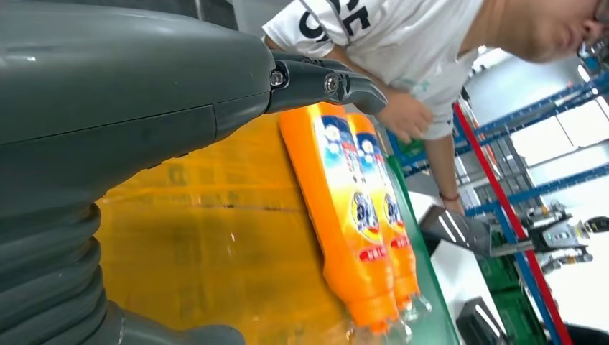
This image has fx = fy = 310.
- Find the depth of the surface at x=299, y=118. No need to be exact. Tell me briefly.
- Estimated at 368 mm.
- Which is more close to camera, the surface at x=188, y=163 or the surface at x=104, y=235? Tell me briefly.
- The surface at x=104, y=235.
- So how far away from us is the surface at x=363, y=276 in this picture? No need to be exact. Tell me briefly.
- The depth is 318 mm.
